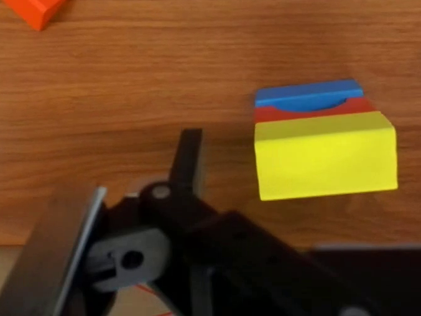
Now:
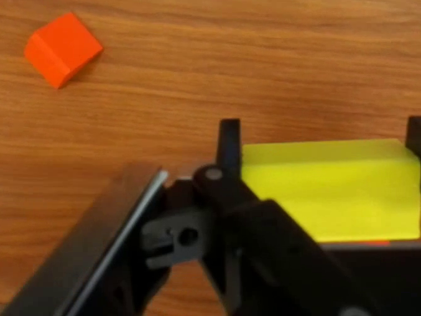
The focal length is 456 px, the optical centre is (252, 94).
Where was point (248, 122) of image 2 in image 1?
[233, 44]
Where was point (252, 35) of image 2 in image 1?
out of view
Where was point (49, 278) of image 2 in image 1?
on the gripper
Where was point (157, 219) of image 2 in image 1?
on the gripper
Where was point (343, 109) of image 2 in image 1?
[328, 21]
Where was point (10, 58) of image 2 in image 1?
out of view
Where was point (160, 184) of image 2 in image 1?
on the gripper
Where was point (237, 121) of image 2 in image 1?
on the gripper
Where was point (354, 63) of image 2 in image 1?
out of view
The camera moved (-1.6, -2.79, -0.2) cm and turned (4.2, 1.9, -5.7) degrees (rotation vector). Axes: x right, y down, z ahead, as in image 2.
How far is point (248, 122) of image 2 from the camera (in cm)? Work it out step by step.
Match in image 1: (233, 44)
Lens distortion: small
With the camera's turn undone = (233, 44) rotated by (-4.2, -1.9, 5.7) degrees = (221, 75)
Shift in y = 75 - 122 = -47 px
Pixels from centre = 75 - 94 = -19 px
Depth = (focal length * move down - pixels from centre * move ahead) / shift = (456 * (-2.79) - (-19) * (-0.2)) / (-47) = (-1272.24 - 3.8) / (-47) = -1276.04 / (-47) = 27.1 cm
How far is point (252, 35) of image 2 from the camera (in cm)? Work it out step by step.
Match in image 1: out of view, so can't triangulate
Depth ~ 26.8 cm
